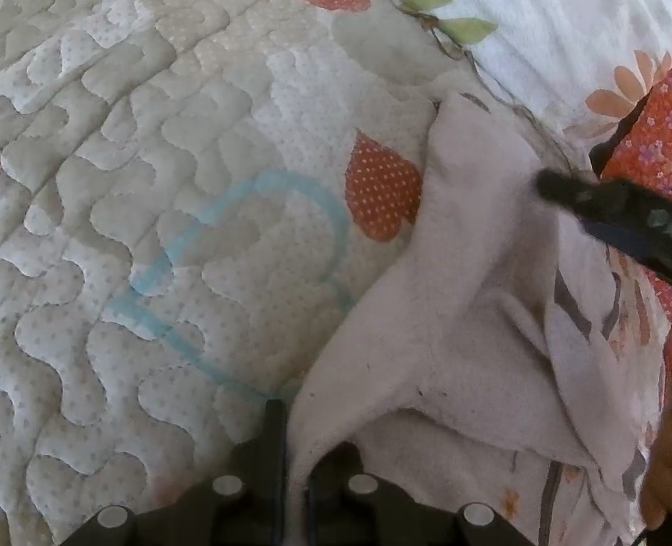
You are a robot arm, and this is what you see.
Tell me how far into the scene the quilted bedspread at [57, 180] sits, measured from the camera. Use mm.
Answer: 97
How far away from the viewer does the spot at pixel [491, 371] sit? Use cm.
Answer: 15.9
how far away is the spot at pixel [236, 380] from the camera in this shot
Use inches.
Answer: 4.5
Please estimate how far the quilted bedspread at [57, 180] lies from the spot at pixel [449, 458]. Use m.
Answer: 0.186
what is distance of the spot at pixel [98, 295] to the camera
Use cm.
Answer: 9.7
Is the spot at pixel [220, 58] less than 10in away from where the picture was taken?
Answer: Yep
